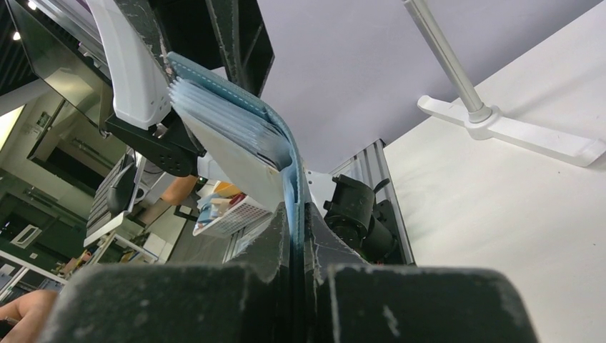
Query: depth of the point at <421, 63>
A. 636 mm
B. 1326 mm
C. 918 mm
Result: A
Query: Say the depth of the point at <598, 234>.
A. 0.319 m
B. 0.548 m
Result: A
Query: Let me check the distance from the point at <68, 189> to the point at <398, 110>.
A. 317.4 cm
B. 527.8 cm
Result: B
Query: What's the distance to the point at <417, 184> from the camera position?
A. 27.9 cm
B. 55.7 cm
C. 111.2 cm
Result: B
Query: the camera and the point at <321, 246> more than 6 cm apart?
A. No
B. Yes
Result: B
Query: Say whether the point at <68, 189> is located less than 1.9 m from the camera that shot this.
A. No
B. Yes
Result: A
